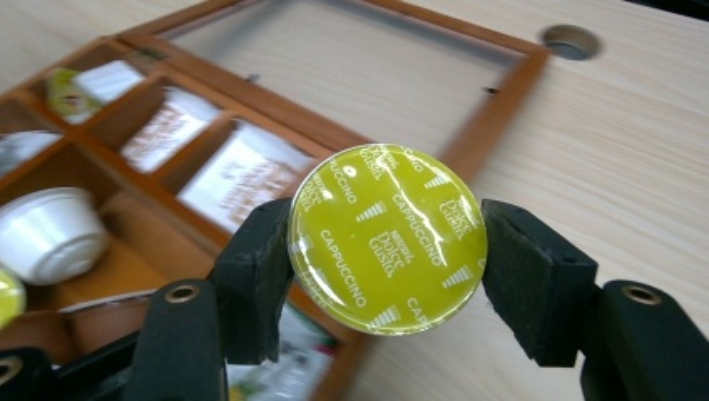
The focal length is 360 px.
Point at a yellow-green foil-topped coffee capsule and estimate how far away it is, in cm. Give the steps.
Location: (387, 238)
Opposite edges: (290, 239), (485, 239)
Span in the image = 485 - 290 = 195 px
True span ≈ 4.8 cm
Distance from the camera = focal length × true span / span in the image = 360 × 4.8 / 195 = 8.9 cm
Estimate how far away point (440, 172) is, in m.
0.092
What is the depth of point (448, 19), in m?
0.295
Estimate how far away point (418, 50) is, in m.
0.302
